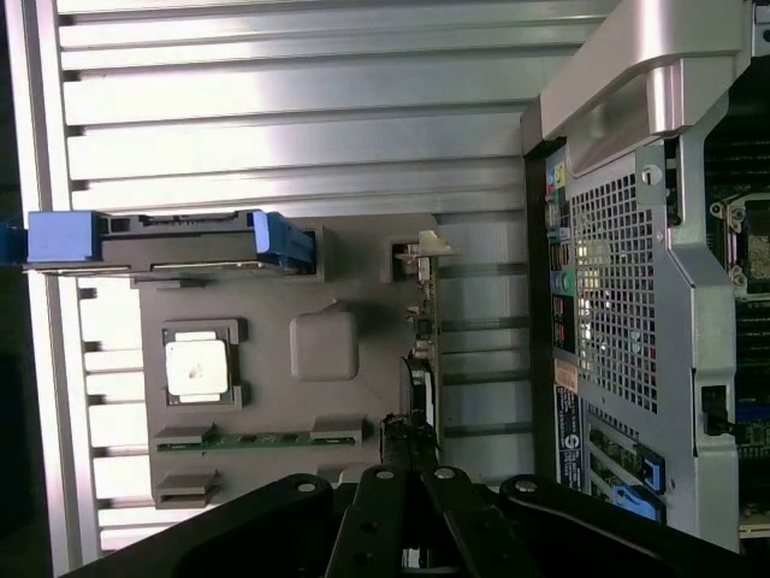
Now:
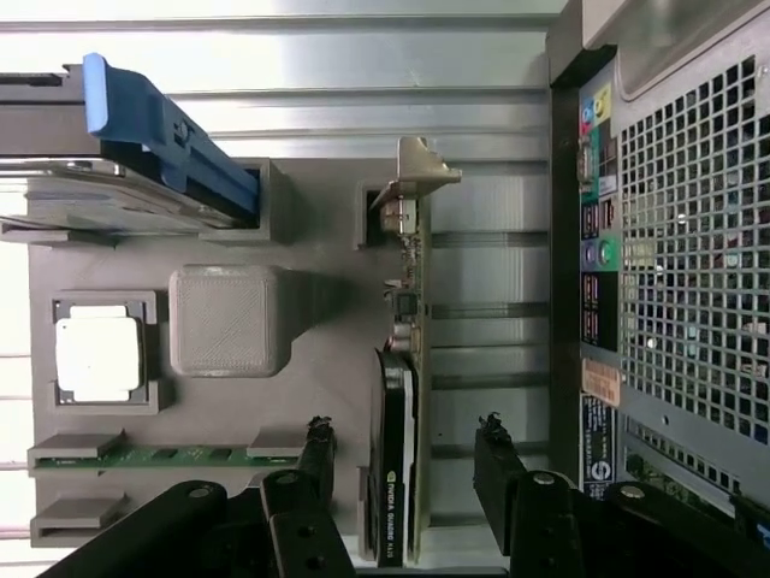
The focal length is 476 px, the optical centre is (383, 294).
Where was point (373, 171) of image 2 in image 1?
[395, 226]
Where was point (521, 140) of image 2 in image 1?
[504, 194]
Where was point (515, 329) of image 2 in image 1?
[505, 337]
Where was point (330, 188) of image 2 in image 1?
[362, 237]
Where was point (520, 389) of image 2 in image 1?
[510, 382]
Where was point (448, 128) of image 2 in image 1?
[449, 187]
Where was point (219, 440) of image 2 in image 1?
[285, 428]
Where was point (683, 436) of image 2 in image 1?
[613, 410]
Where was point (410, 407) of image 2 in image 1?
[430, 400]
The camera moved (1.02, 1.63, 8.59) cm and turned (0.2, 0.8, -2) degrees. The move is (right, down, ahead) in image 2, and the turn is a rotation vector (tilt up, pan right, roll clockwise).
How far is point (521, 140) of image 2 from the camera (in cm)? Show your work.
Match in image 1: (504, 194)
Lens distortion: small
With the camera's turn undone = (504, 194) rotated by (-0.2, -0.8, 2) degrees = (500, 200)
Disparity in y = 200 − 140 = 60 px
Pixels from centre = 200 − 294 = -94 px
Depth = (focal length × move down − pixels from centre × move ahead) ÷ disparity = (476 × 1.63 − (-94) × 8.59) ÷ 60 = (775.88 − (-807.46)) ÷ 60 = 1583.34 ÷ 60 = 26.4 cm
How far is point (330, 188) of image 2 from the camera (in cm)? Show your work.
Match in image 1: (362, 237)
Lens distortion: small
With the camera's turn undone = (362, 237) rotated by (-0.2, -0.8, 2) degrees = (357, 238)
Disparity in y = 238 − 188 = 50 px
Pixels from centre = 238 − 294 = -56 px
Depth = (focal length × move down − pixels from centre × move ahead) ÷ disparity = (476 × 1.63 − (-56) × 8.59) ÷ 50 = (775.88 − (-481.04)) ÷ 50 = 1256.92 ÷ 50 = 25.1 cm
